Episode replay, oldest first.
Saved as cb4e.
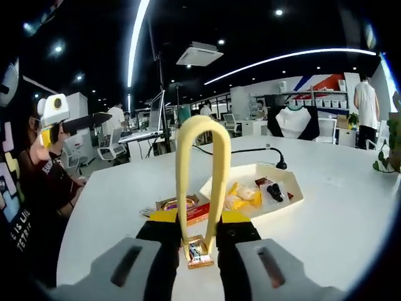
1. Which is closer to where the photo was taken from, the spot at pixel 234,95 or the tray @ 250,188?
The tray @ 250,188
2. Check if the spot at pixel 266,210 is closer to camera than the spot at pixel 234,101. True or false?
True
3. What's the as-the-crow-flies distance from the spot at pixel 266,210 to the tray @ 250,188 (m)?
0.06 m
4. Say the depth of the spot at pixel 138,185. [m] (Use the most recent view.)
0.35 m
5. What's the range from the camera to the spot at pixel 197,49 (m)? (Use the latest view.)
2.29 m
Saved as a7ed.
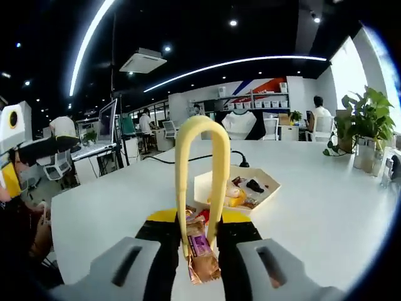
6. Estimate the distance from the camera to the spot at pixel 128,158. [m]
1.80 m
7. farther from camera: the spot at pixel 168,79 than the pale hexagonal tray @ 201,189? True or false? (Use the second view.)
True
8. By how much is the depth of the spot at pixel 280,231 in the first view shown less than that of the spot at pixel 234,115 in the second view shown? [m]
1.01 m
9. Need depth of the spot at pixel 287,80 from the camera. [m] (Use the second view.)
3.46 m
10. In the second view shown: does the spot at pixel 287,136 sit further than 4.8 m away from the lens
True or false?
False
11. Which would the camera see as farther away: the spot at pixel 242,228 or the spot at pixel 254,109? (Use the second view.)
The spot at pixel 254,109
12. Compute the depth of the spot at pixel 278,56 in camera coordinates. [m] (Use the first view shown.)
2.34 m
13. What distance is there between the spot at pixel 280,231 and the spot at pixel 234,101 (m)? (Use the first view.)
5.92 m
